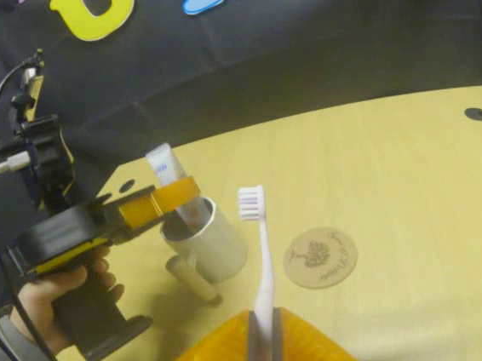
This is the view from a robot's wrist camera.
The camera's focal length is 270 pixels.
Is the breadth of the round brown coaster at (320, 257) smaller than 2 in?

No.

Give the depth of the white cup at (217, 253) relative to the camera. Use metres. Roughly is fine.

It's roughly 0.27 m from the lens.

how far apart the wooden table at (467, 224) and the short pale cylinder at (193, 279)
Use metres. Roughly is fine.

Somewhere around 0.29 m.

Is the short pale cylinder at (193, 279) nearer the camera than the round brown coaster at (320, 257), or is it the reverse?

The short pale cylinder is nearer the lens.

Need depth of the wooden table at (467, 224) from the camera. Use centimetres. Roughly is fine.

I'd say 24 cm.

